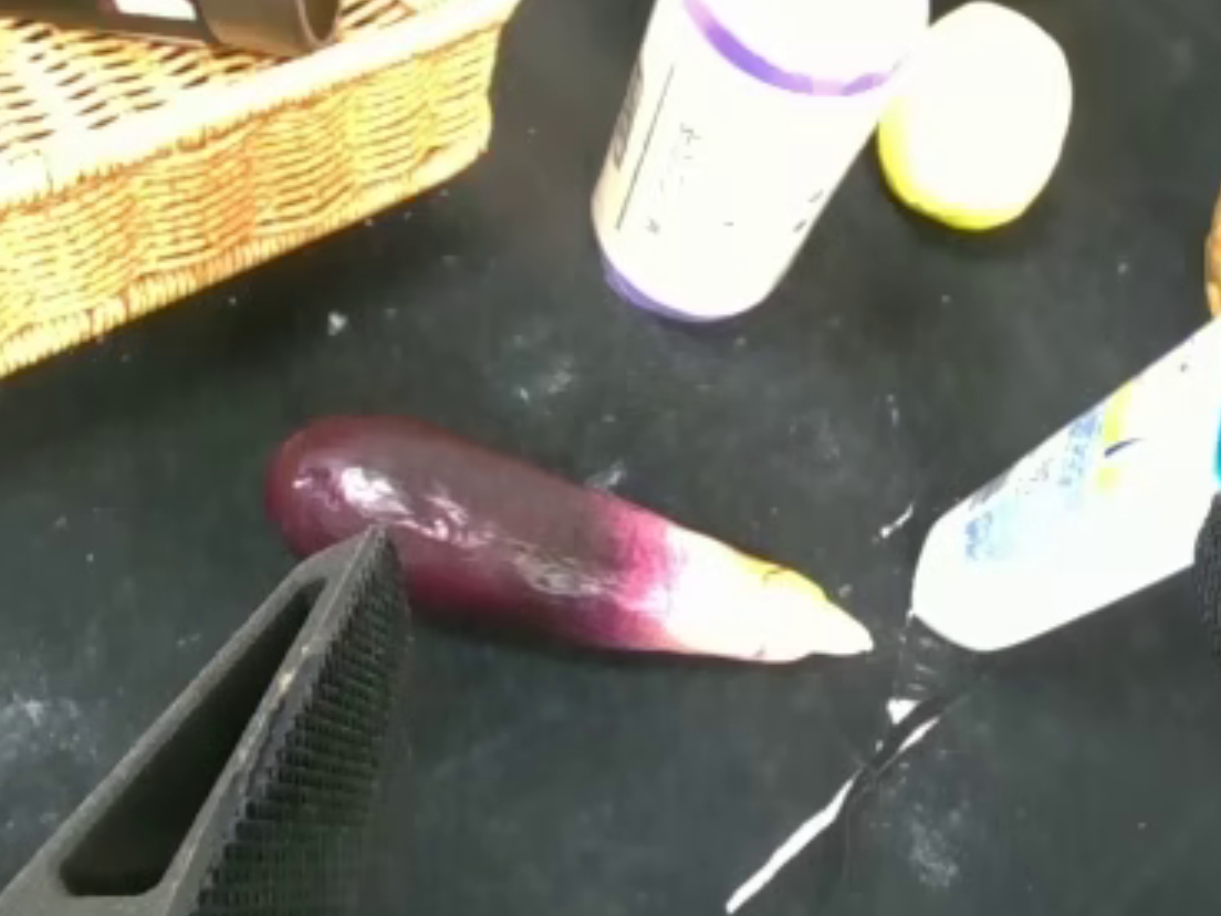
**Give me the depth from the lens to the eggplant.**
It's 26.8 centimetres away.

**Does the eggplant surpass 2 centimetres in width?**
yes

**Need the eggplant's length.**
I'd put the eggplant at 15.3 centimetres.

